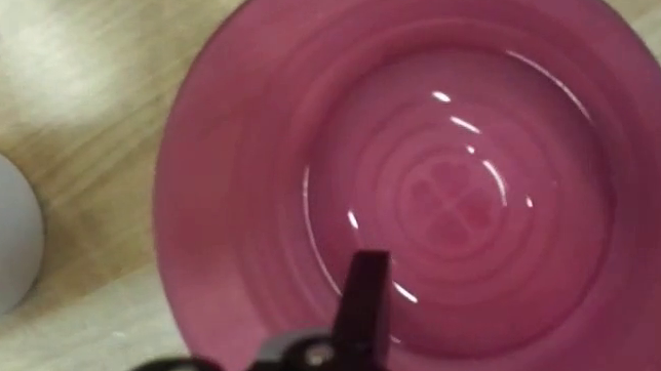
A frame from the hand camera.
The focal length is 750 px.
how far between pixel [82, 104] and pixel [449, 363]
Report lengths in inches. 5.2in
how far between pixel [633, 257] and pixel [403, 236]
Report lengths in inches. 2.4in
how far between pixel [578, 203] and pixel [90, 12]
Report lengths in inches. 5.9in
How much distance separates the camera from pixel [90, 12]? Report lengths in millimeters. 234mm
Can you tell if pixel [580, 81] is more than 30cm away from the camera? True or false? false
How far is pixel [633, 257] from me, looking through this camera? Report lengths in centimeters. 16.5cm
